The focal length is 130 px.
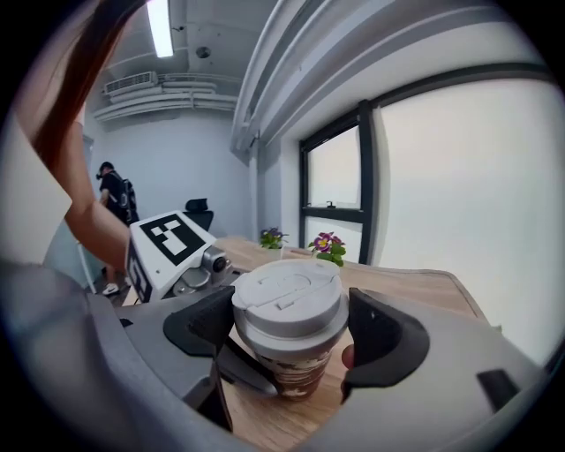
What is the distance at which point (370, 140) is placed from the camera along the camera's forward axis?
2.459ft

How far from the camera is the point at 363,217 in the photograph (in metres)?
0.90

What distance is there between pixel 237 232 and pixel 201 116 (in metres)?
2.30

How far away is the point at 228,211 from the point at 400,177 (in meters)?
2.40

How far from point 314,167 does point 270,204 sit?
0.80 m

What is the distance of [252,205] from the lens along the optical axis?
6.716 ft

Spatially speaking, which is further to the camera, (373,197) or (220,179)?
(220,179)

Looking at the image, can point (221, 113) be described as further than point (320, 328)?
Yes

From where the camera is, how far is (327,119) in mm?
1030

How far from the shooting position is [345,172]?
1.08 meters

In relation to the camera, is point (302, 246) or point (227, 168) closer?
point (302, 246)

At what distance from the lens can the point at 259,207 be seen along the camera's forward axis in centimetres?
215.7

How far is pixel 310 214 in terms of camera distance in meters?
1.57

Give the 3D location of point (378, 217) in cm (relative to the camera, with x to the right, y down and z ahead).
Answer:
(65.2, -5.1, 85.8)

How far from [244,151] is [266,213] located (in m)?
1.27

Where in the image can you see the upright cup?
[299,375]

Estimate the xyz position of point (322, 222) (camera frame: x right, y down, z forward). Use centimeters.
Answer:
(37.8, -1.9, 142.9)

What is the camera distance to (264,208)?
2166 millimetres
